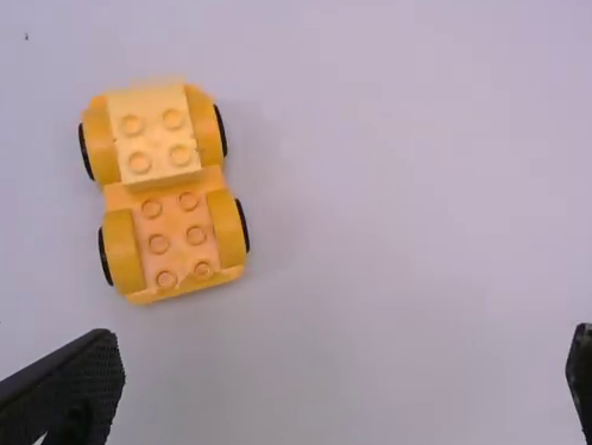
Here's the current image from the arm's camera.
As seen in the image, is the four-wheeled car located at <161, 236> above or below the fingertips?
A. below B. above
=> B. above
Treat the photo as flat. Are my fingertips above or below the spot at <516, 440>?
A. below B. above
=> B. above
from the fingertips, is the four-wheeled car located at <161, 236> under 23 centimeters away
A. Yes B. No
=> A. Yes
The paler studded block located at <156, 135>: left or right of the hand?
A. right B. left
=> B. left
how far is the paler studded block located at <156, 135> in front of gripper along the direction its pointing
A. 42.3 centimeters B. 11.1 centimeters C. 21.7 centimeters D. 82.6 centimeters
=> B. 11.1 centimeters
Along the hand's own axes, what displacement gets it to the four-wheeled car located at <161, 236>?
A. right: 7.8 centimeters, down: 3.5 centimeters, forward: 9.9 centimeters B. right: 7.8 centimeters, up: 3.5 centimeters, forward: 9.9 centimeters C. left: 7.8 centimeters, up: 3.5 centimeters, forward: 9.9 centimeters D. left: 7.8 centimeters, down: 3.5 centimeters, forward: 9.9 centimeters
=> D. left: 7.8 centimeters, down: 3.5 centimeters, forward: 9.9 centimeters
